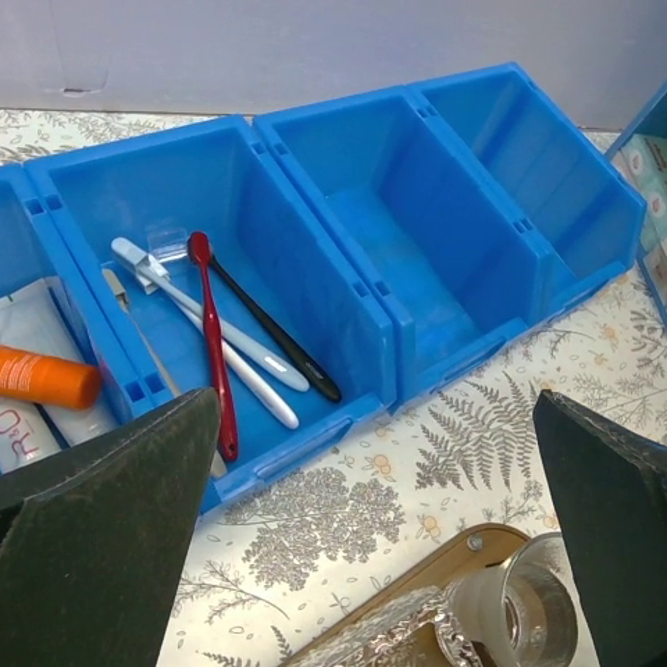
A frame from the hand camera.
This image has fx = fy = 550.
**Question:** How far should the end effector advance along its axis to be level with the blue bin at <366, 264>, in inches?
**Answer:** 7.7

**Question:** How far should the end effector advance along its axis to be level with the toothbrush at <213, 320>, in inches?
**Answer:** 7.6

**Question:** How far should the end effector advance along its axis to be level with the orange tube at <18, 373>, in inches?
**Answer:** 4.3

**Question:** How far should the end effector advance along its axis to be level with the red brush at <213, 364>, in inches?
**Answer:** 6.3

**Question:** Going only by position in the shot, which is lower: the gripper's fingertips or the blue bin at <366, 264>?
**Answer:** the gripper's fingertips

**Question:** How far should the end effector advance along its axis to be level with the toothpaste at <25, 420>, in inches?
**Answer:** 3.7

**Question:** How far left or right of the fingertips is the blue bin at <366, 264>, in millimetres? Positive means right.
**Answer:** -11

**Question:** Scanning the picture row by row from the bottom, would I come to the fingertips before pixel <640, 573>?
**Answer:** no

